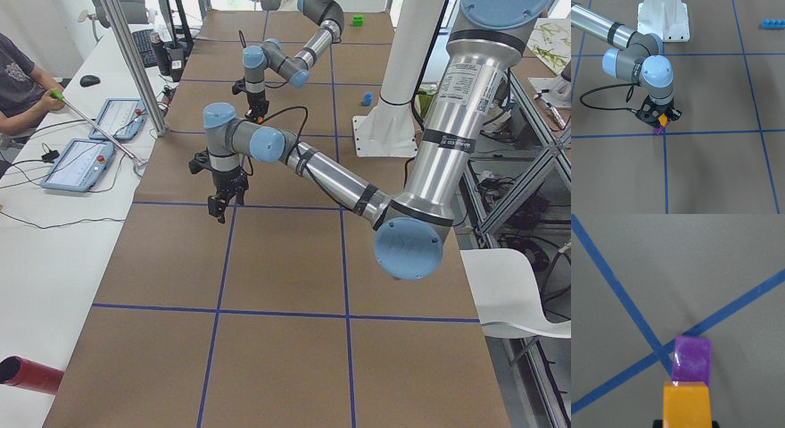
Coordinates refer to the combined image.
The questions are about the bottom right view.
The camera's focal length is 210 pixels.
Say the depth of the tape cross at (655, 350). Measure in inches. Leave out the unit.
7.8
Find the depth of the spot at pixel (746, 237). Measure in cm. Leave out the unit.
19.3
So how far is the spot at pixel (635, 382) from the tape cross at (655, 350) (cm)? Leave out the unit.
3.8
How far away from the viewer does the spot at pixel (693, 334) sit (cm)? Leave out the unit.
19.7
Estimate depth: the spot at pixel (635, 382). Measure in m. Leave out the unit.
0.200
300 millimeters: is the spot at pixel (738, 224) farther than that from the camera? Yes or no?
no
